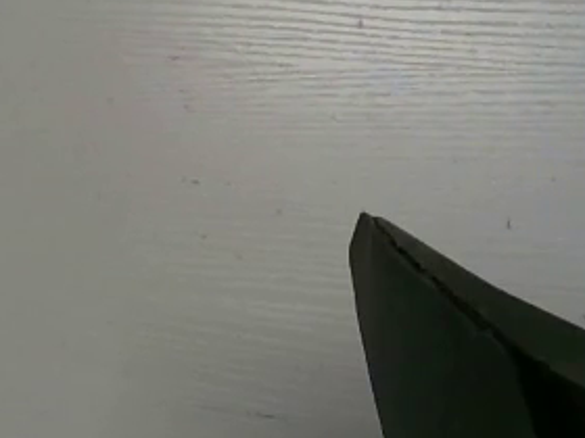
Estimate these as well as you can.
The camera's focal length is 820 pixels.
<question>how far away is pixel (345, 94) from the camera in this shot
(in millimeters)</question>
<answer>Pixel (345, 94) sits about 322 millimeters away.</answer>
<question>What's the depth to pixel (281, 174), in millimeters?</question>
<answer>329 millimeters from the camera.</answer>
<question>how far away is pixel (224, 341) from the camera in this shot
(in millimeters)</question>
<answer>338 millimeters from the camera.</answer>
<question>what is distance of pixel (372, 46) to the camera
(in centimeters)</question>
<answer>It's 31.9 centimeters away.</answer>
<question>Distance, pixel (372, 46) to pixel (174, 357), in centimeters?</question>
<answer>Somewhere around 14.9 centimeters.</answer>
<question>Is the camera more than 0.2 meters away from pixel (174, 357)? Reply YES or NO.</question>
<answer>YES</answer>
